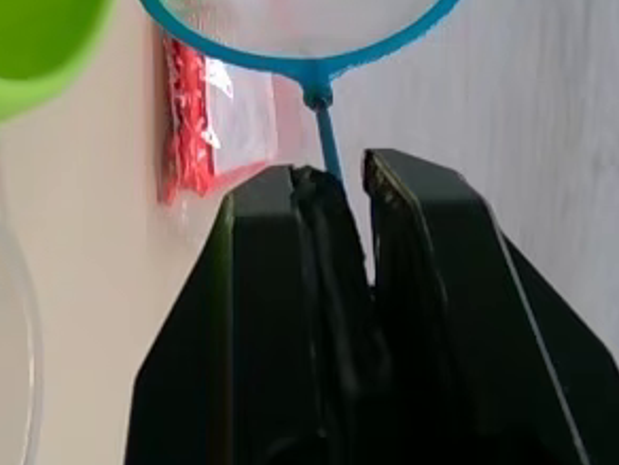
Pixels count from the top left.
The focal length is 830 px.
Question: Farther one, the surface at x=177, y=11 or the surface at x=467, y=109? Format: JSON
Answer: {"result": "surface at x=467, y=109"}

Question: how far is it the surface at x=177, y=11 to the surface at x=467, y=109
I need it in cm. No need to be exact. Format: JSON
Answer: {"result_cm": 46}

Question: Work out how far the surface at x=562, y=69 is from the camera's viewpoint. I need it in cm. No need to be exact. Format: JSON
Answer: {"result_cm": 57}

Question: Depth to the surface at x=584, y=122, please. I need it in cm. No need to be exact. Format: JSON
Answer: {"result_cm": 58}

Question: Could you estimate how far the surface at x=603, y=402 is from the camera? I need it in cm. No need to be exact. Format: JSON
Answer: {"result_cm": 6}

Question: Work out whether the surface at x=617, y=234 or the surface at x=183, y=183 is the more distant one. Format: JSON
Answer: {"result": "surface at x=617, y=234"}

